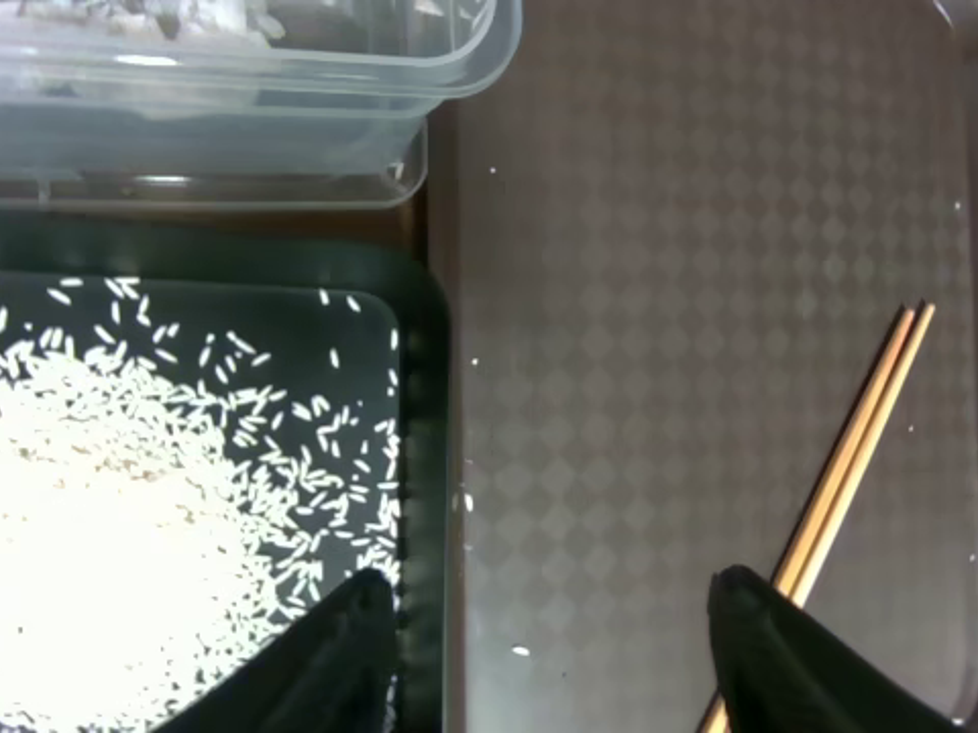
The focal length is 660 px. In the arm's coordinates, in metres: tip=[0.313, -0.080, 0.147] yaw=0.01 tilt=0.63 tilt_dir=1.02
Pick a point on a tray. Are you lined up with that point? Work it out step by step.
Tray: at (720, 180)
Where the gripper would land if it went straight down: (388, 484)
Error right in the image ~ 0.139 m
Error up in the image ~ 0.130 m
Image right, in the arm's axes = (cos(yaw), sin(yaw)) = (cos(0.01), sin(0.01)) = (1.000, 0.010)
Image up, in the arm's axes = (-sin(yaw), cos(yaw)) = (-0.010, 1.000)
Move = error right * image right + error up * image up = 0.139 * (1.000, 0.010) + 0.130 * (-0.010, 1.000) = (0.138, 0.131) m
Target = tip + move = (0.313, -0.080) + (0.138, 0.131) = (0.451, 0.051) m
Length of the move = sqrt(0.138**2 + 0.131**2) = 0.190 m
Lined up (within 0.02 m)? 0.190 >= 0.02, so no
